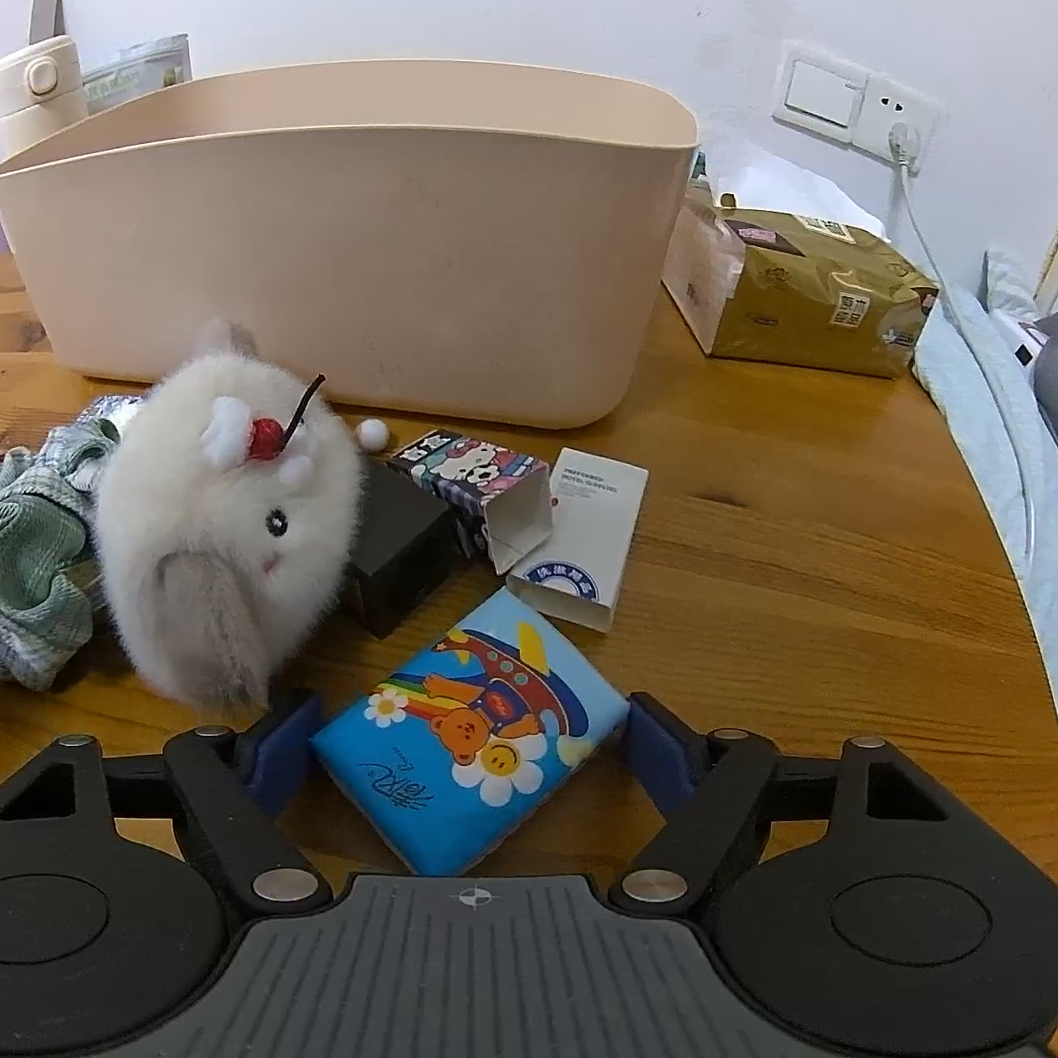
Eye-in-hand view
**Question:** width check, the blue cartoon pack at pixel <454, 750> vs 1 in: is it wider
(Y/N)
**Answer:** Y.

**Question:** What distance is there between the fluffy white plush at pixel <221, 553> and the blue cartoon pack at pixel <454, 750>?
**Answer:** Straight line: 2.6 in.

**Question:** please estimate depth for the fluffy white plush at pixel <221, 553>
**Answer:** Roughly 5.2 in.

